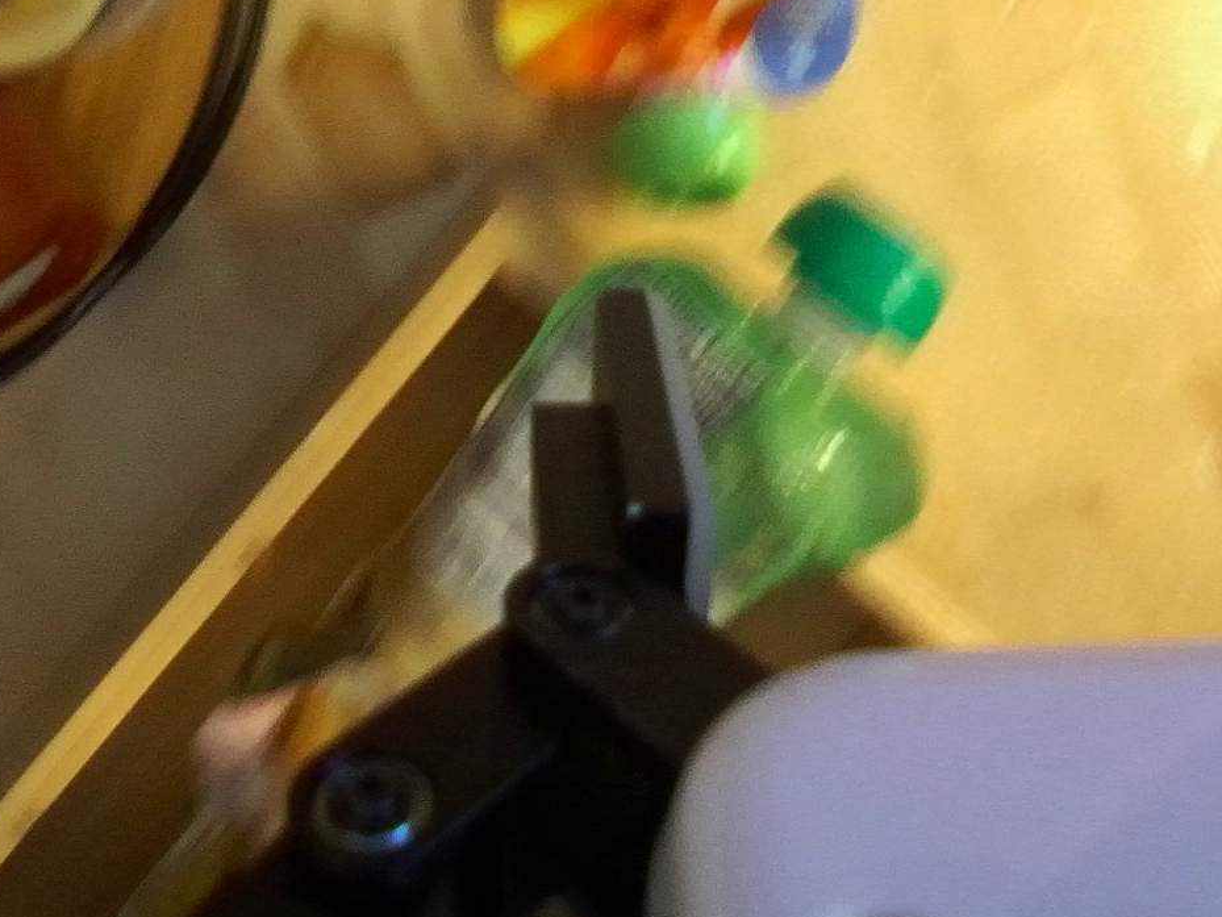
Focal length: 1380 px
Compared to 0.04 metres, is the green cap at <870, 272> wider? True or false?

false

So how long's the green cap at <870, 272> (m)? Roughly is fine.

0.03 metres

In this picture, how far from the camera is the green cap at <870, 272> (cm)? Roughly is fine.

24 centimetres

